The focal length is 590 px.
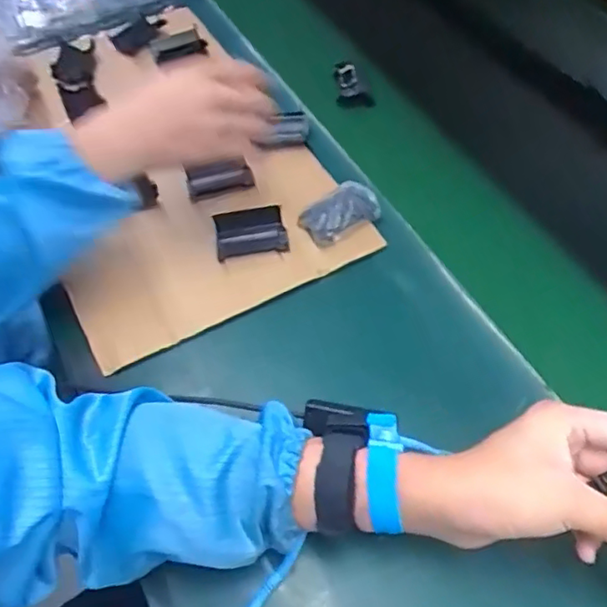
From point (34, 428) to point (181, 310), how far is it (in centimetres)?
20.6

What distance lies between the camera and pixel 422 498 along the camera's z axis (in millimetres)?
368

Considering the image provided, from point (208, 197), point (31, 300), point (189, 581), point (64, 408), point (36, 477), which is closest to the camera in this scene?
point (36, 477)

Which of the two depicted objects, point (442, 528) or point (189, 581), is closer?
point (442, 528)

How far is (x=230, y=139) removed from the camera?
0.517m

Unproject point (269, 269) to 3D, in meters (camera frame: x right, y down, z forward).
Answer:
(-0.033, -0.033, 0.573)

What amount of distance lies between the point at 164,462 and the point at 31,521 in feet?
0.271

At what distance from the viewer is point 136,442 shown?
400mm

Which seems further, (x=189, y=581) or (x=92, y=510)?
(x=189, y=581)

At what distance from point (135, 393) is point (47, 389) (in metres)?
0.060

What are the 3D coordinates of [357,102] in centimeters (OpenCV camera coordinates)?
(6.8, -25.3, 73.9)

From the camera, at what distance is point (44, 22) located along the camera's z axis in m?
0.851

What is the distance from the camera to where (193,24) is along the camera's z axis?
0.781 metres

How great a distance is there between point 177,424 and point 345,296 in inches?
8.61

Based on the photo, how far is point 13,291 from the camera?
511 millimetres

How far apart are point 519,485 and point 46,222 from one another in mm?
408

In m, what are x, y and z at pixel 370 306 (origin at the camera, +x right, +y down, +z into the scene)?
(0.064, 0.002, 0.563)

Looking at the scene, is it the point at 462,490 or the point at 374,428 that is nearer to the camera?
the point at 462,490

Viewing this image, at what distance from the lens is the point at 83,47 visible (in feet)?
2.579

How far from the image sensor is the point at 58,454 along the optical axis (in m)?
0.359

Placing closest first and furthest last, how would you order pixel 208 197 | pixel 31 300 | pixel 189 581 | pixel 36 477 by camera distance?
pixel 36 477 < pixel 189 581 < pixel 31 300 < pixel 208 197

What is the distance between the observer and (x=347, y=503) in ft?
1.246

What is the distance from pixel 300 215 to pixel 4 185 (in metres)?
0.263
